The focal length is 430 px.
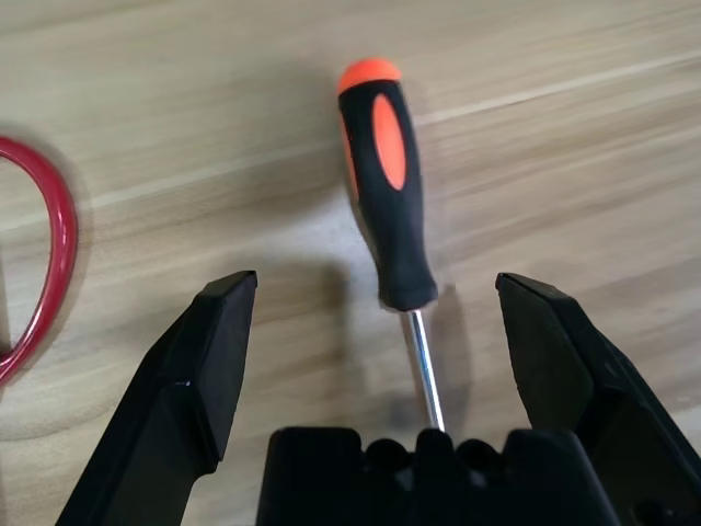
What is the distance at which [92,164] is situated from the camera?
161 millimetres

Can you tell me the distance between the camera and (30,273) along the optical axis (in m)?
0.157

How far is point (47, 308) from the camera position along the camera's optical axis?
0.505ft

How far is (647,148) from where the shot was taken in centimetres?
17.3

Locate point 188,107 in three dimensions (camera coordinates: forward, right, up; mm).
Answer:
(164, -60, 59)

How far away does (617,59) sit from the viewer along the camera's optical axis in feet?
0.573

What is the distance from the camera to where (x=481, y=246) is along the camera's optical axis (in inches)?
6.60

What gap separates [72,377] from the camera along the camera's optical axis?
15.6 centimetres

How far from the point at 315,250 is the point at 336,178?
0.029 meters

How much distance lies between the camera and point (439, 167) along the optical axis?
16.9cm

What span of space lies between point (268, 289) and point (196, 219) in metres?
0.038

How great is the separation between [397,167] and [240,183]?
0.196 feet

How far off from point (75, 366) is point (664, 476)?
0.568 feet

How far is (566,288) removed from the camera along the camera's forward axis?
169 millimetres

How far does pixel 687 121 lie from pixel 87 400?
257 mm

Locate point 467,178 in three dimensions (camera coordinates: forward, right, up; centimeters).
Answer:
(16.9, 4.6, 3.4)

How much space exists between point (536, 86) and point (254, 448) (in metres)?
0.177

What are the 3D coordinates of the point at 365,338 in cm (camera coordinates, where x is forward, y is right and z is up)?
(16.3, 0.6, -2.8)
